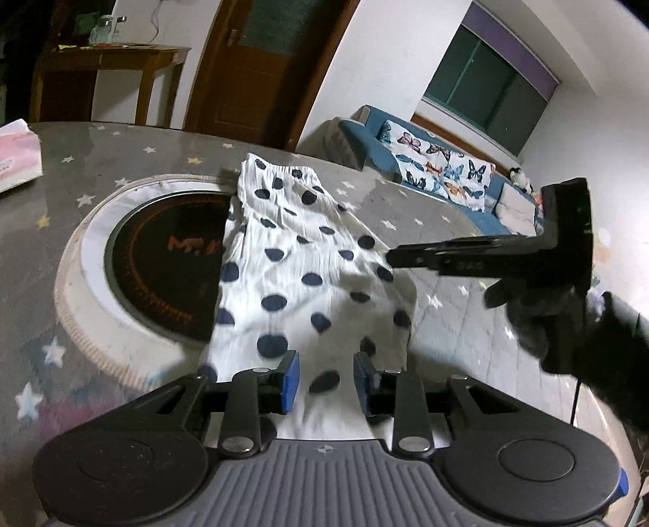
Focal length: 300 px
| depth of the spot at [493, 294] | 24 cm |
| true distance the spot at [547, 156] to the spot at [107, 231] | 396 cm |
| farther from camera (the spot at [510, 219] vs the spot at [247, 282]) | the spot at [510, 219] |
